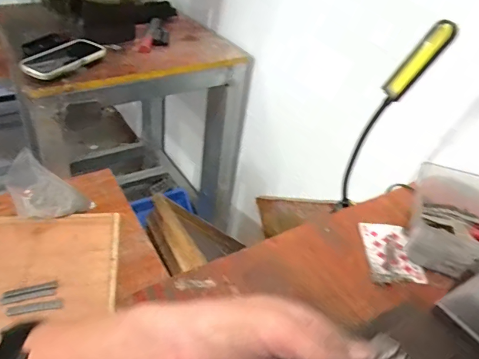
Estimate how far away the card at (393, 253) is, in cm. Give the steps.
Edges: (358, 224), (427, 283)
Real size ≈ 10.8 cm
Size in the image = sqrt((427 - 358)^2 + (283 - 224)^2) = 91 px
Focal length ≈ 390 px
Distance from the camera = focal length * real size / size in the image = 390 * 10.8 / 91 = 46.3 cm
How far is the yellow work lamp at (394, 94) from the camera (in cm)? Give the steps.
Edges: (451, 20), (333, 208)
Real size ≈ 25.1 cm
Size in the image = sqrt((451 - 333)^2 + (208 - 20)^2) = 222 px
Distance from the camera = focal length * real size / size in the image = 390 * 25.1 / 222 = 44.1 cm
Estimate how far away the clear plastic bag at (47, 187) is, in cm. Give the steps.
Edges: (20, 150), (91, 209)
Real size ≈ 17.0 cm
Size in the image = sqrt((91 - 20)^2 + (209 - 150)^2) = 92 px
Distance from the camera = focal length * real size / size in the image = 390 * 17.0 / 92 = 72.1 cm
